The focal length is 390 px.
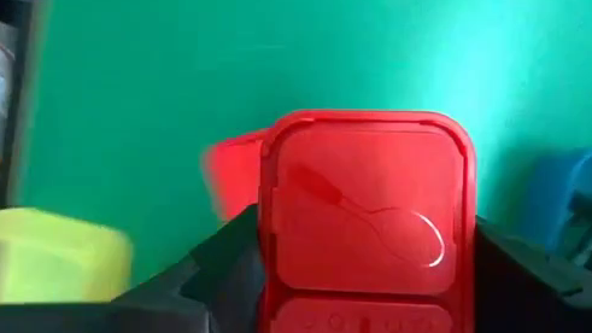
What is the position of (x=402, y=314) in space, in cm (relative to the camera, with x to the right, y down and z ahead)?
(2.2, 3.1, 8.2)

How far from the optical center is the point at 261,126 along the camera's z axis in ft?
0.957

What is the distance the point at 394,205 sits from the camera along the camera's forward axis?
0.082 metres

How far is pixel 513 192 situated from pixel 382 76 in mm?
126

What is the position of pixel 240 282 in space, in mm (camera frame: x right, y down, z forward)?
(-11, 23, 78)

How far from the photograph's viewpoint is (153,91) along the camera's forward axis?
30.0 centimetres

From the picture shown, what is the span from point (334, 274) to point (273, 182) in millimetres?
24

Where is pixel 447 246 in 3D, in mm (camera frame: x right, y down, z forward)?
(32, 17, 81)

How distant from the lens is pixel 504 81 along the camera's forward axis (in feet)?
0.857

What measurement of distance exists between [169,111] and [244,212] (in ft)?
0.727

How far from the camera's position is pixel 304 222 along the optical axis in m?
0.085

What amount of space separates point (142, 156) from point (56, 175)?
0.077m

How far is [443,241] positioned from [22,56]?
13.79 inches

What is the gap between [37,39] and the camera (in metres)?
0.307

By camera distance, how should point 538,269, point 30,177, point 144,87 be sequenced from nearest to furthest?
point 538,269 → point 144,87 → point 30,177

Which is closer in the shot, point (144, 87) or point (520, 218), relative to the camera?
point (520, 218)

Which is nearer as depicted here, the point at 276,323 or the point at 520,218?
the point at 276,323

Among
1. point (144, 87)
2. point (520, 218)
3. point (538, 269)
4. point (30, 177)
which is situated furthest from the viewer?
point (30, 177)

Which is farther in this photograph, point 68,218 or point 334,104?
point 68,218

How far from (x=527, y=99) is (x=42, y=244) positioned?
35.5 cm

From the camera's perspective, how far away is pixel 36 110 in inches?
12.46

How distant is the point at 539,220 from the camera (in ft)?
0.748

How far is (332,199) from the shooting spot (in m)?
0.084
